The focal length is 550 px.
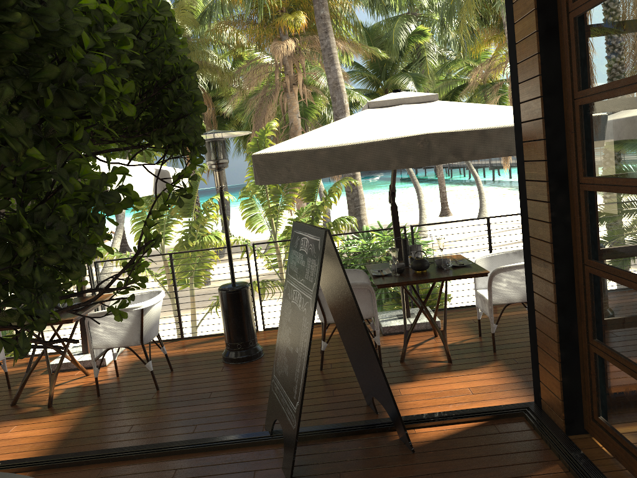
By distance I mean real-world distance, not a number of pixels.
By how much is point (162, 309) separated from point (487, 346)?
1378 centimetres

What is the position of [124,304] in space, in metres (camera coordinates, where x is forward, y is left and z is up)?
(1.21, 0.43, -0.17)

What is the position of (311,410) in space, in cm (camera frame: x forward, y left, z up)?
(400, 5, -132)

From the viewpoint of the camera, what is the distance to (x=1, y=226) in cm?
57

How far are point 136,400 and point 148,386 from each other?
28cm

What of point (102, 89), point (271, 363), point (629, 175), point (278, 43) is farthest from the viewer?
point (278, 43)

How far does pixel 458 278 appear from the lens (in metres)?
4.46

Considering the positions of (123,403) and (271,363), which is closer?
(123,403)

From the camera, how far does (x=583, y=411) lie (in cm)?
325

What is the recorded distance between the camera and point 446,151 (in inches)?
145

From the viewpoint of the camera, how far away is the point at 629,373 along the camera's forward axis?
2.71 metres

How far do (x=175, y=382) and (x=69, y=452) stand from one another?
120 cm

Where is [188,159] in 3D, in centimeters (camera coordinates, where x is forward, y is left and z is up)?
(1893, 445, 238)

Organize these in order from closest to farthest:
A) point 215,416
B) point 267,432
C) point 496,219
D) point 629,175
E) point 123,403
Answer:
1. point 629,175
2. point 267,432
3. point 215,416
4. point 123,403
5. point 496,219

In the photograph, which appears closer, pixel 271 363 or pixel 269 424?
pixel 269 424

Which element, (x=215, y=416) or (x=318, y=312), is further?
(x=318, y=312)

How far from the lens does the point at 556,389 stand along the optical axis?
3293mm

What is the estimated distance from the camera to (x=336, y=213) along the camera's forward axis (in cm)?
4849

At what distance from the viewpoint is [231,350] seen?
522cm

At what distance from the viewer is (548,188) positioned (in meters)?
3.10

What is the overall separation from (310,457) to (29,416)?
101 inches

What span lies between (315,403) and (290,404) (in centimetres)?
90

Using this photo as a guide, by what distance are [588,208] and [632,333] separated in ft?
2.26
